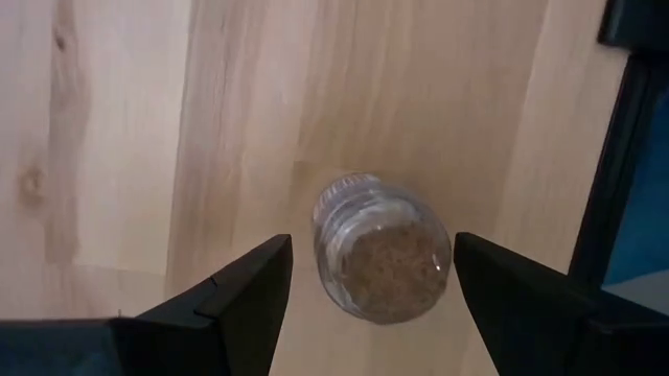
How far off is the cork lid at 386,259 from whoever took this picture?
Approximately 3.5 in

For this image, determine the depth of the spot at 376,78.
Approximately 5.4 in

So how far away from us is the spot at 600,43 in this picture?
Approximately 5.7 in

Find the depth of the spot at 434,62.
Approximately 5.5 in

